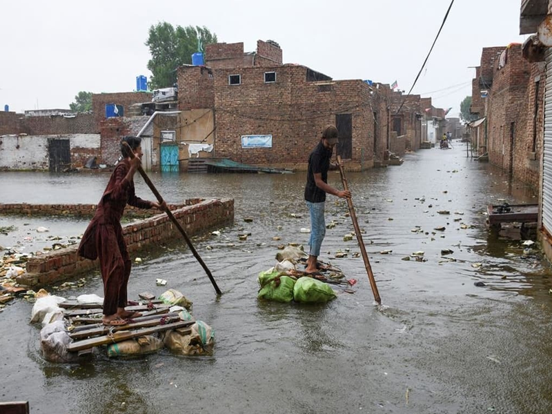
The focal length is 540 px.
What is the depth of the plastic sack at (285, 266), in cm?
630.5
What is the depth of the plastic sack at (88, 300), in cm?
542.6
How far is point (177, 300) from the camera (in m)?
5.500
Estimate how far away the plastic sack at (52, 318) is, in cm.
479.3
